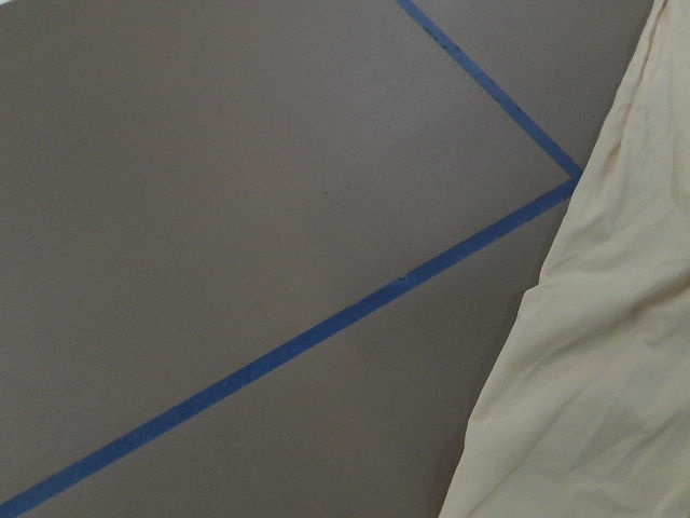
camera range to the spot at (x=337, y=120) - 35.0 centimeters.
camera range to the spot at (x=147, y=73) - 38.1 centimeters.
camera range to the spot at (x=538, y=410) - 25.4 centimeters.
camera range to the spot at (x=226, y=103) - 36.3 centimeters.
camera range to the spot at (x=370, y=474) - 24.9 centimeters.
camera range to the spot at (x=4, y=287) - 30.7 centimeters.
